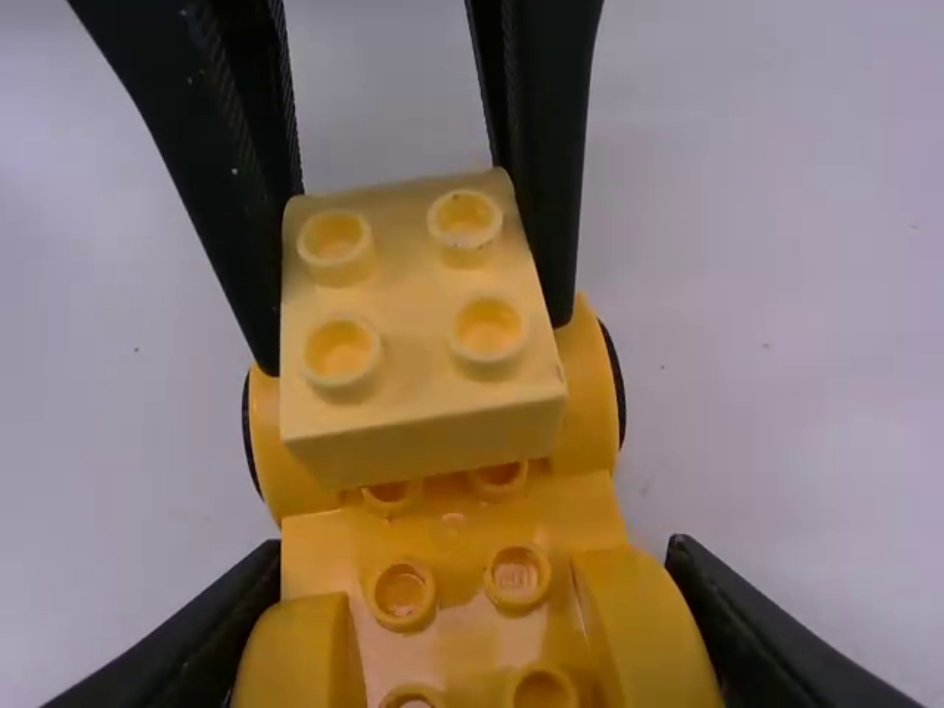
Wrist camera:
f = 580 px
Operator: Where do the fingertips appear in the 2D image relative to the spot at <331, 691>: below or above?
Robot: above
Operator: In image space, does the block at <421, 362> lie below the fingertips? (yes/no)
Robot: no
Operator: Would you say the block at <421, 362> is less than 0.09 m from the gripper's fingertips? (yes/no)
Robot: yes
